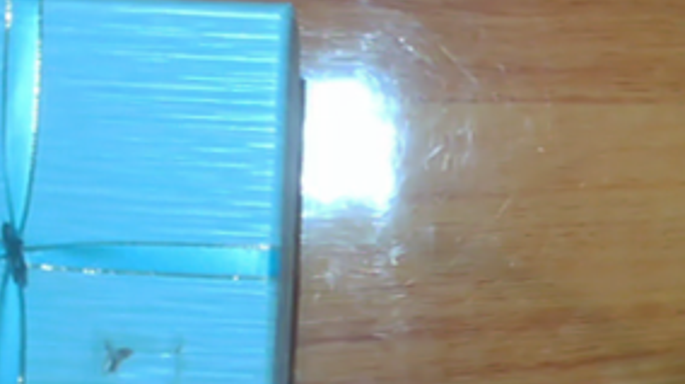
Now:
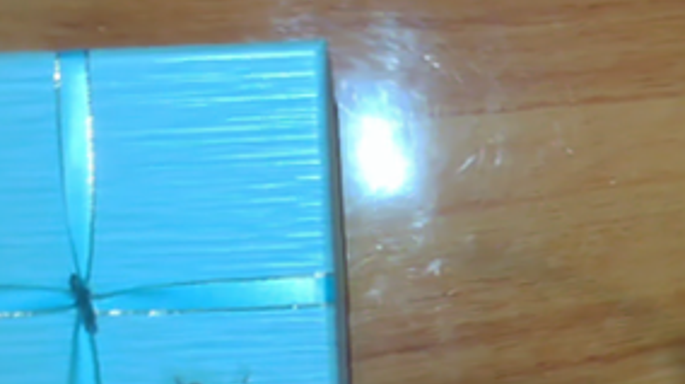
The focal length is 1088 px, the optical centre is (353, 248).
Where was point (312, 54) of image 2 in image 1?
[277, 17]
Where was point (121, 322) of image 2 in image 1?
[53, 278]
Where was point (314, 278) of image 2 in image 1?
[259, 250]
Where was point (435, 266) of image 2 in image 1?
[392, 255]
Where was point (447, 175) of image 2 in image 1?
[412, 162]
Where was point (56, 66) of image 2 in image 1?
[8, 5]
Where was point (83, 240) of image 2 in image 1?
[20, 189]
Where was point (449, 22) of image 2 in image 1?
[428, 6]
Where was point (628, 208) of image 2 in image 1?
[594, 213]
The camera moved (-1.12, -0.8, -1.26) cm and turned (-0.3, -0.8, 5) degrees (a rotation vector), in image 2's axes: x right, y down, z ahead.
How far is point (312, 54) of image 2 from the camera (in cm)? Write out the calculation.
Same point in image 1: (277, 17)
Lens distortion: small
Corrected for the turn = (277, 17) rotated by (0.3, 0.8, -5) degrees = (272, 18)
Parallax in x = 272 − 312 = -40 px
Pixels from centre = 272 − 353 = -81 px
Depth = (focal length × move right − pixels from centre × move ahead) / parallax = (1088 × (-1.12) − (-81) × (-1.26)) / (-40) = (-1218.56 − 102.06) / (-40) = -1320.62 / (-40) = 33.0 cm
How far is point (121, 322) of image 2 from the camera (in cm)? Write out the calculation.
Same point in image 1: (53, 278)
Lens distortion: small
Corrected for the turn = (53, 278) rotated by (0.3, 0.8, -5) degrees = (73, 297)
Parallax in x = 73 − 121 = -48 px
Pixels from centre = 73 − 353 = -280 px
Depth = (focal length × move right − pixels from centre × move ahead) / parallax = (1088 × (-1.12) − (-280) × (-1.26)) / (-48) = (-1218.56 − 352.8) / (-48) = -1571.36 / (-48) = 32.7 cm
